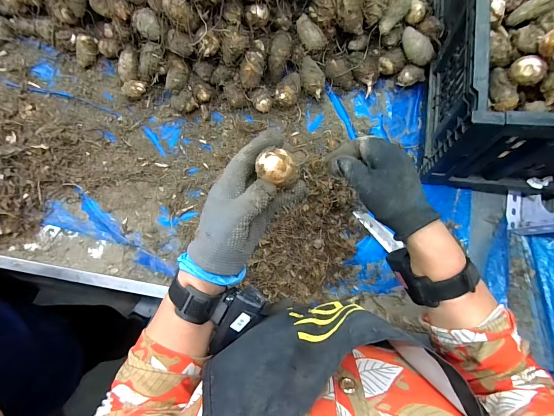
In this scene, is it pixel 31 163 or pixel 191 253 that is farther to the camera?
pixel 31 163

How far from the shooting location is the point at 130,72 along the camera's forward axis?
560 millimetres

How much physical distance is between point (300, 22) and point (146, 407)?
0.610m

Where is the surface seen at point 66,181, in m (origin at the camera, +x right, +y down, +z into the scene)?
(-0.388, -0.049, 0.536)

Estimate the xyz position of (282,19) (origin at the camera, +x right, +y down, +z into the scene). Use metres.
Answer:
(0.011, -0.339, 0.523)

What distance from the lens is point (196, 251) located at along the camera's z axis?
0.960 feet

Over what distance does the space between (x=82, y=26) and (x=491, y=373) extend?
2.703ft

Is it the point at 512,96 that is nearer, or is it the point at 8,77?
the point at 512,96

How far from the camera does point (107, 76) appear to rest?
1.960 ft

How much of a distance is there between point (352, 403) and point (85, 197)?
546 millimetres

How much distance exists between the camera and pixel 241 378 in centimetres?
22.9

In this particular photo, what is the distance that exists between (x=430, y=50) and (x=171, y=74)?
0.468 meters

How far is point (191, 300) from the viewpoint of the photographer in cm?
29.6

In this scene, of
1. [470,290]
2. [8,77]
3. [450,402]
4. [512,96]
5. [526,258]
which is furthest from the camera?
[8,77]

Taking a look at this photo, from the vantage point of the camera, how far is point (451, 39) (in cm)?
47.2

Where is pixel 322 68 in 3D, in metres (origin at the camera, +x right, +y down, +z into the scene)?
(0.089, -0.273, 0.567)

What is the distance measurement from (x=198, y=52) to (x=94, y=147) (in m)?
0.267

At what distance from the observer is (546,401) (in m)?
0.246

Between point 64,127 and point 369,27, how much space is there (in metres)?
0.598

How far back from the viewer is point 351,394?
8.50 inches

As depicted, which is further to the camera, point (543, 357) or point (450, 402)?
point (543, 357)

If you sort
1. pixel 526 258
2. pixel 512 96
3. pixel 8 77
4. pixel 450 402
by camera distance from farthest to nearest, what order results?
pixel 8 77 > pixel 526 258 > pixel 512 96 > pixel 450 402

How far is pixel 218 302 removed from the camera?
0.316 m
